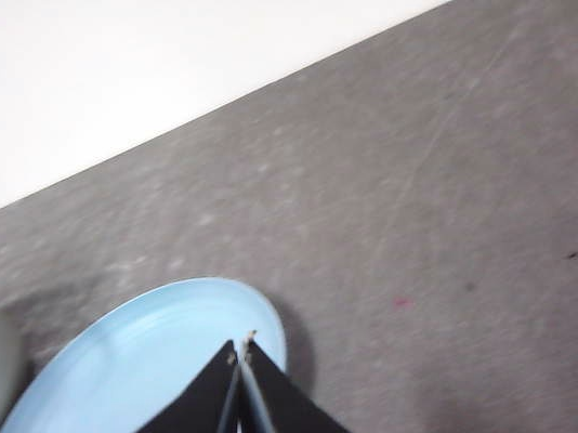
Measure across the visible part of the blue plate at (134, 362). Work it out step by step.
Actual size ~ 19.6 cm
Edge pixels: (2, 426), (271, 306)
Size in the image = sqrt((271 - 2)**2 + (426 - 306)**2) = 295 px
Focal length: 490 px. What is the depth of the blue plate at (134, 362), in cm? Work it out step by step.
Distance from the camera = focal length * actual size / size in the image = 490 * 19.6 / 295 = 32.6 cm
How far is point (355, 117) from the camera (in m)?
0.505
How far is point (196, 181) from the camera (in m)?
0.572
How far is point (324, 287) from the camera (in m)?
0.327
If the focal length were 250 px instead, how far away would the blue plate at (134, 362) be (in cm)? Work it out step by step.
Distance from the camera = focal length * actual size / size in the image = 250 * 19.6 / 295 = 16.6 cm
